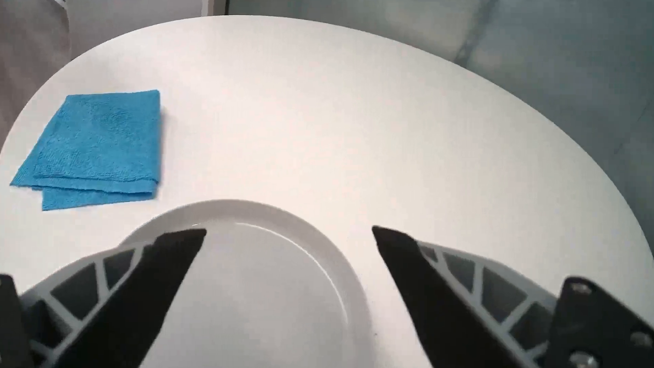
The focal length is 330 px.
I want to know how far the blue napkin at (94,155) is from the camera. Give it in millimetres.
307mm.
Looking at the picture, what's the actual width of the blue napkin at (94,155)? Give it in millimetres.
126mm.
